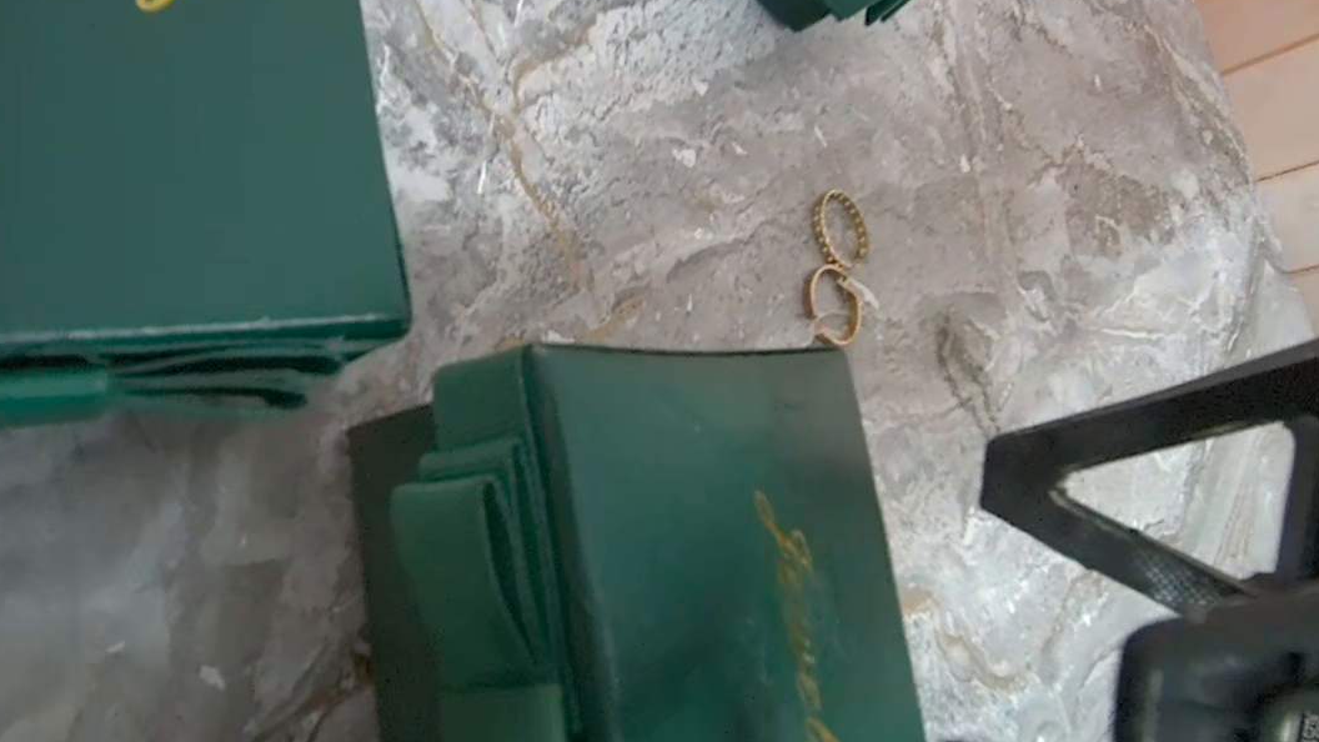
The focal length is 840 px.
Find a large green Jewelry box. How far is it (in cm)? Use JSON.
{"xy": [648, 702], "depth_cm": 9.2}
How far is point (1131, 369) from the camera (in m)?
0.329
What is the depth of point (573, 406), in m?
0.095
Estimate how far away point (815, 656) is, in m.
0.119
